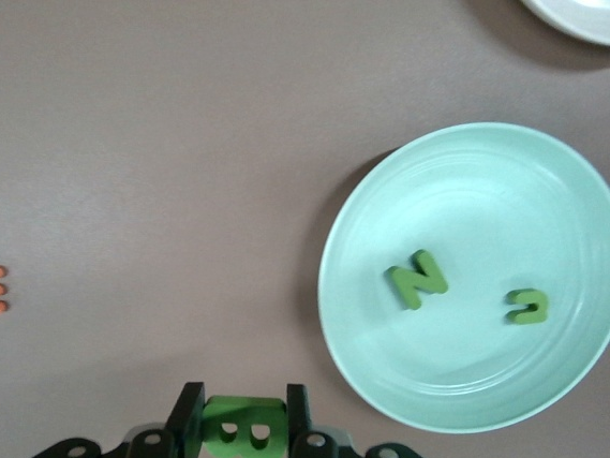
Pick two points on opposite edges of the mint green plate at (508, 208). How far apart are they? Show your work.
Physical size ≈ 19.7 cm
Edge pixels: (464, 124), (464, 432)
Size in pixels = 432 − 124 = 308 px
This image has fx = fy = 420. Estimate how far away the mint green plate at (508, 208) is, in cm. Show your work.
Distance = focal length × physical size / size in pixels = 420 × 19.7 / 308 = 26.9 cm
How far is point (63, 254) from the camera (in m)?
0.27
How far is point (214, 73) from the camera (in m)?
0.26
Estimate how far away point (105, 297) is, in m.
0.28
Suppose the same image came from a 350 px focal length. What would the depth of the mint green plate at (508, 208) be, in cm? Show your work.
Distance = focal length × physical size / size in pixels = 350 × 19.7 / 308 = 22.4 cm
